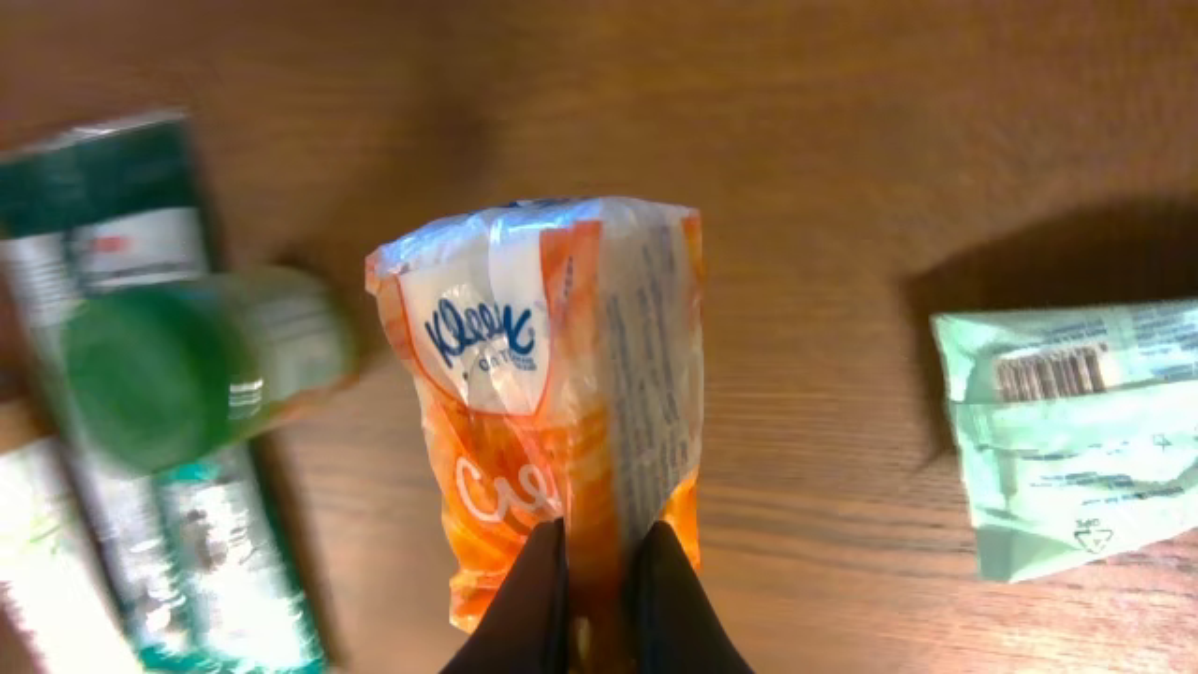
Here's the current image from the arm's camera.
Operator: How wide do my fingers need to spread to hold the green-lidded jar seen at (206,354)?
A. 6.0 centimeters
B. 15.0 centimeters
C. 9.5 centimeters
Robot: A
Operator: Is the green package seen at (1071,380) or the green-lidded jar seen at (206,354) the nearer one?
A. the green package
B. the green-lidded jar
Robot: A
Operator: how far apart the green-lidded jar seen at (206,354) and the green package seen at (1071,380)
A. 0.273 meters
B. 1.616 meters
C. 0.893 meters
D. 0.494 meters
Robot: A
